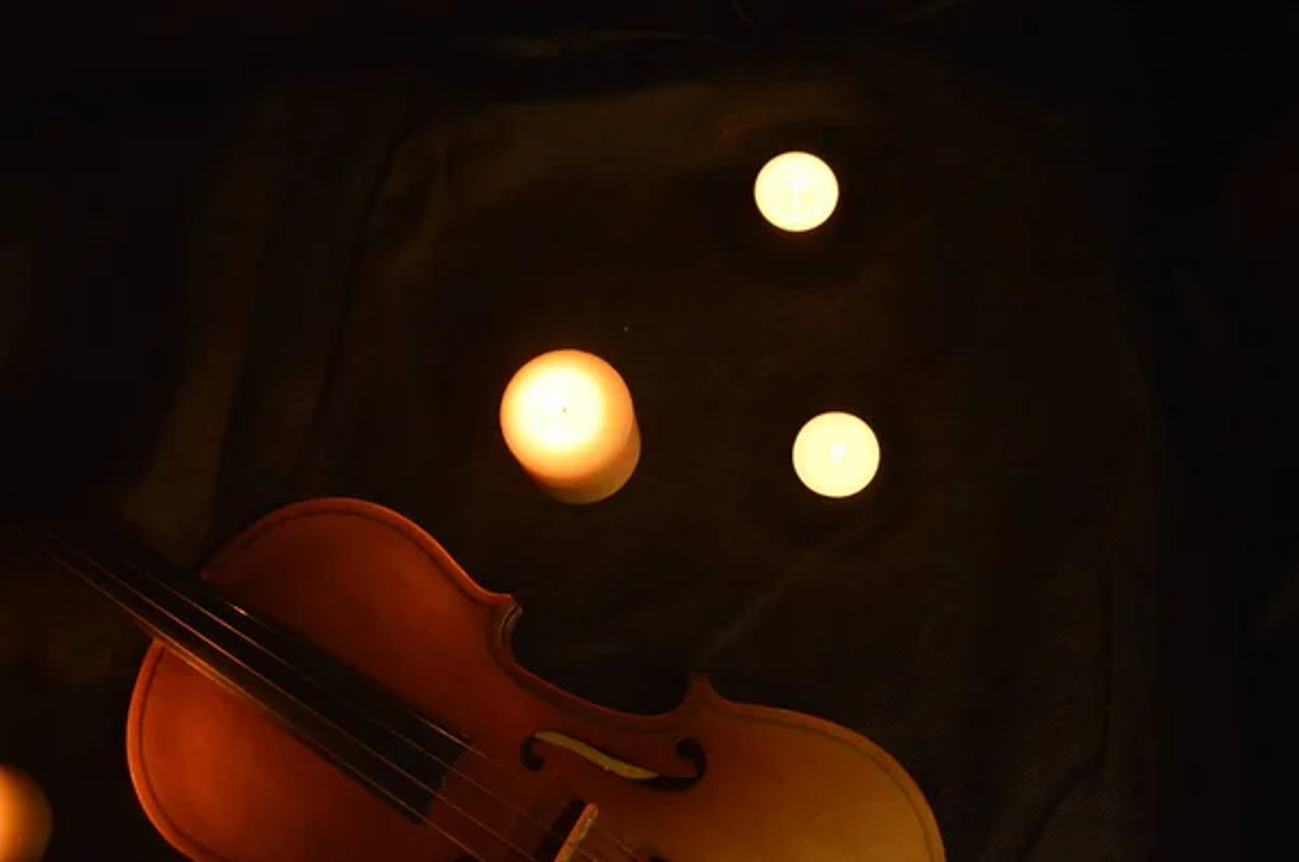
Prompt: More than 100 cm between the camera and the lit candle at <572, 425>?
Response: no

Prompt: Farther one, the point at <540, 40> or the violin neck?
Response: the point at <540, 40>

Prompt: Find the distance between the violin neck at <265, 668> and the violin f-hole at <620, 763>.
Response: ~15 cm

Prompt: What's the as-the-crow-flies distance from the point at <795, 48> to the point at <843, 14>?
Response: ~3 cm

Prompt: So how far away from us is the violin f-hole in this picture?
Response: ~68 cm

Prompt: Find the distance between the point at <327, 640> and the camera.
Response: ~73 cm

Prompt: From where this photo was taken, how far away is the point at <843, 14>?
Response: ~88 cm

